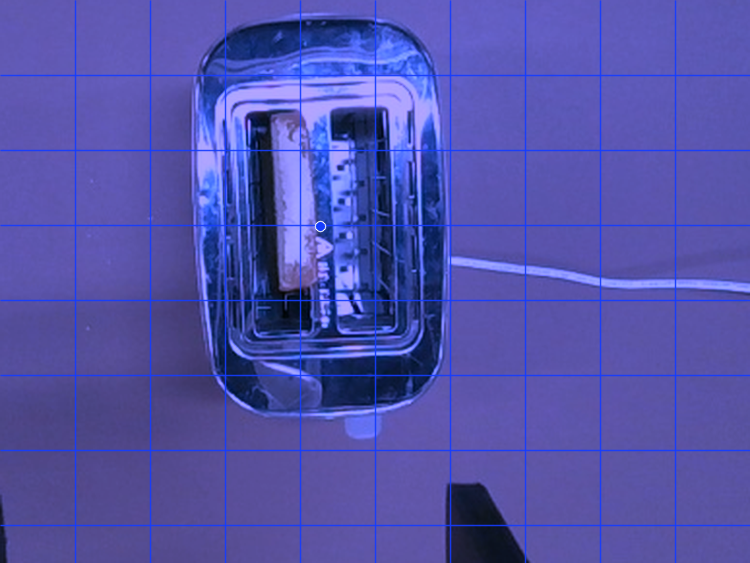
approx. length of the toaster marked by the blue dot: 25 centimeters
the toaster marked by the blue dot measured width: 15 centimeters
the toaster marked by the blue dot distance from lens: 47 centimeters
